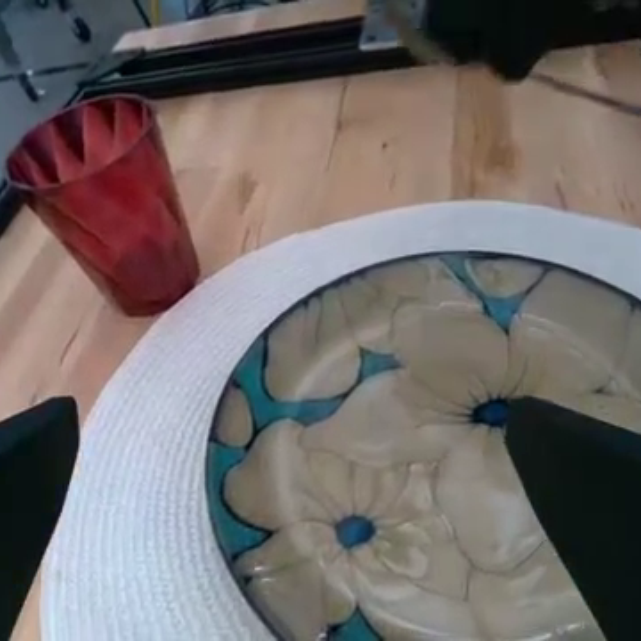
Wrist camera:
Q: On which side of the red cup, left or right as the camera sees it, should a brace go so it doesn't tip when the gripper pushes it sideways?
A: left
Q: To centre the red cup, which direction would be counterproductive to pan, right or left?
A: right
